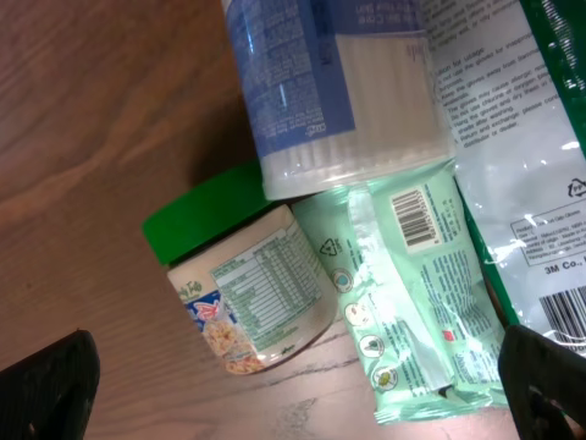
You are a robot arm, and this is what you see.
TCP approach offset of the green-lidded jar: 71 mm
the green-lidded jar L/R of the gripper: Left
